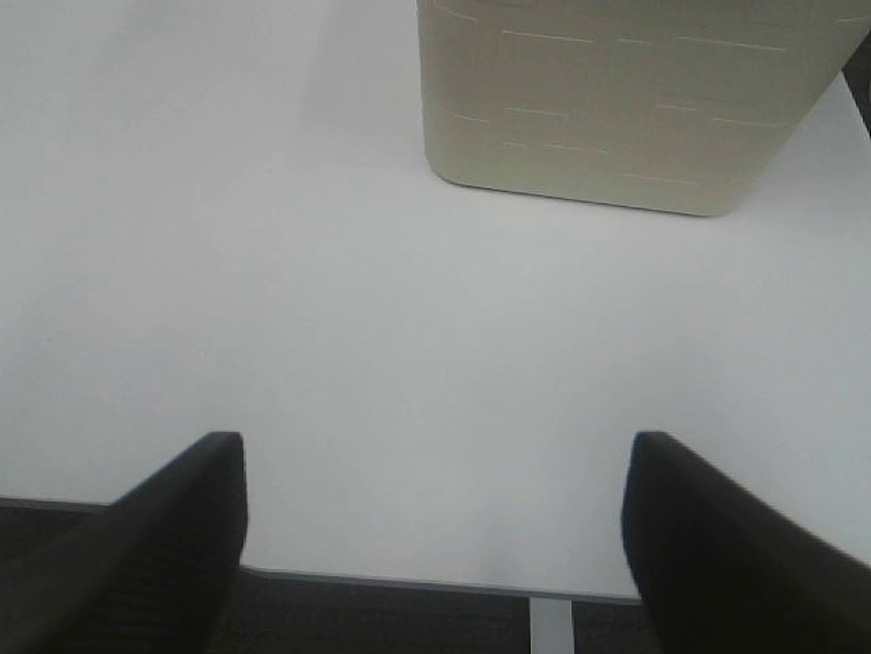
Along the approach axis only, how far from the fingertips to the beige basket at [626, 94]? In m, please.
0.250 m

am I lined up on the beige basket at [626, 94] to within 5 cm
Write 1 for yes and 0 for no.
0

